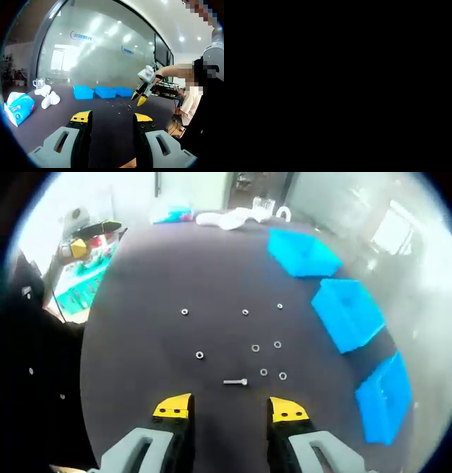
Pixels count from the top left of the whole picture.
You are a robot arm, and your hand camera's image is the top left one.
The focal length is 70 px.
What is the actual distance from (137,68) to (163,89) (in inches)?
20.57

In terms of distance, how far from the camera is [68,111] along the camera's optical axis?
0.263m

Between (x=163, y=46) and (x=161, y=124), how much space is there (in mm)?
1213

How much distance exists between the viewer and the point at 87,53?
67.9 centimetres

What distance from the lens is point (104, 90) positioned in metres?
0.643

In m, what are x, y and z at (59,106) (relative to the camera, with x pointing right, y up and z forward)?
(-0.263, -0.118, 0.274)

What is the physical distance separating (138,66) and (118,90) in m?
0.657

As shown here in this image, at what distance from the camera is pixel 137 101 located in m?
0.510

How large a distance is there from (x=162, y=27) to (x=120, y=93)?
2149 mm

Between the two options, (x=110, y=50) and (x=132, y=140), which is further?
(x=110, y=50)

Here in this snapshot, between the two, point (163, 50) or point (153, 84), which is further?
point (163, 50)

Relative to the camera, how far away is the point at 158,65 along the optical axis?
1042mm

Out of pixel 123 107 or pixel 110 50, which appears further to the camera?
pixel 110 50

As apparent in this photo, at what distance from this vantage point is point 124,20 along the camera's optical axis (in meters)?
0.845

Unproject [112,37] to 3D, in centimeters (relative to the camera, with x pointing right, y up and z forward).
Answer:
(-2.4, 53.7, 79.2)

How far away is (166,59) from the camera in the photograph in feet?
3.314

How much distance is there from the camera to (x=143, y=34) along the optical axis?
3.658 feet

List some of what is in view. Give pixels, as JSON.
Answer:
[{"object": "blue tissue pack", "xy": [18, 107]}, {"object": "clear mug", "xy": [36, 83]}]
